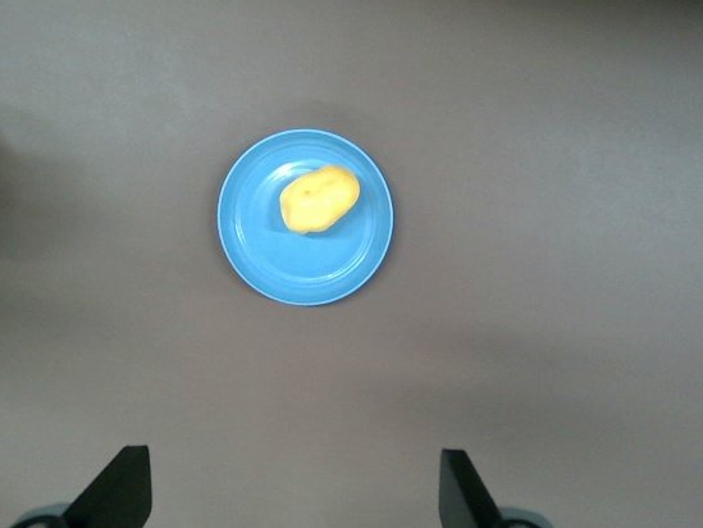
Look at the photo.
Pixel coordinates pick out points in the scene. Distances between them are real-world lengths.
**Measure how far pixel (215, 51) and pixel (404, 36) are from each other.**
~21.1 centimetres

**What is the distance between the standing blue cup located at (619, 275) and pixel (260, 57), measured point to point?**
I don't see a standing blue cup.

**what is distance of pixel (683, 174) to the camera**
Pixel (683, 174) sits about 59.5 centimetres away.

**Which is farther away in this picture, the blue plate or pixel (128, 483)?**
The farther one is the blue plate.

